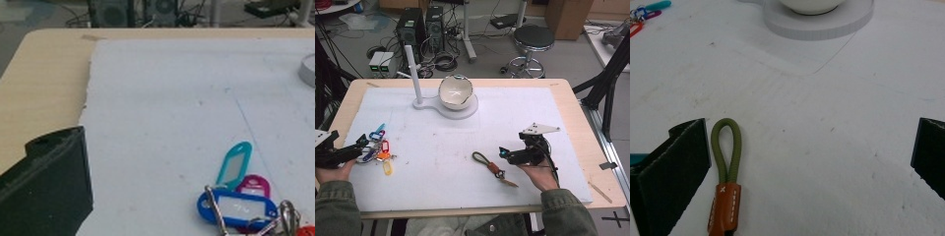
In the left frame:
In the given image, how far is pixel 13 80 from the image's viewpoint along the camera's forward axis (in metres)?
0.377

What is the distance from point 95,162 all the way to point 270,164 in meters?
0.123

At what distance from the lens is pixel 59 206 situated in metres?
0.082

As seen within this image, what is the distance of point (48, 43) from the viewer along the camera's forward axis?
446 millimetres

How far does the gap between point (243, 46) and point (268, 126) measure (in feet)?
0.501

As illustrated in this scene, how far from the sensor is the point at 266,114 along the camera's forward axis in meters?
0.287

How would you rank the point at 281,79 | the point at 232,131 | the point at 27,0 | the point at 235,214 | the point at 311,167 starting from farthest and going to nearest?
the point at 27,0 → the point at 281,79 → the point at 232,131 → the point at 311,167 → the point at 235,214

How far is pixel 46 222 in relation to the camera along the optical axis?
0.077m

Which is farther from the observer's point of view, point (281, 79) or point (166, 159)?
point (281, 79)

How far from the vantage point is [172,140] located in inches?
10.31

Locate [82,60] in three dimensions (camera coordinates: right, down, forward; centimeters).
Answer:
(-8.2, -6.5, 41.0)

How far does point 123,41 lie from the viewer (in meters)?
0.403

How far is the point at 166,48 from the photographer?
1.283ft

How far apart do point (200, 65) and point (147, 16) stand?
4.534 ft

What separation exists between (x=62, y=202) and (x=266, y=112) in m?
0.236

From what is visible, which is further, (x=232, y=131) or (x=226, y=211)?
(x=232, y=131)

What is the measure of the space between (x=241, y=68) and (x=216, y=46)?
0.056 metres

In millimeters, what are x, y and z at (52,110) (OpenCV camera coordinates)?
(-92, -6, 331)

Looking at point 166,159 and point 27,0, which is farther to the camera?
point 27,0

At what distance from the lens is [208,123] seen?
278 mm

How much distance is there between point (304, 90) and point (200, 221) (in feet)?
0.607

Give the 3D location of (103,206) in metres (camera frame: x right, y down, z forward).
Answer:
(-0.032, 0.054, 0.216)

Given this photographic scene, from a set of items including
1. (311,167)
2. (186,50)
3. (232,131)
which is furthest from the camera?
(186,50)
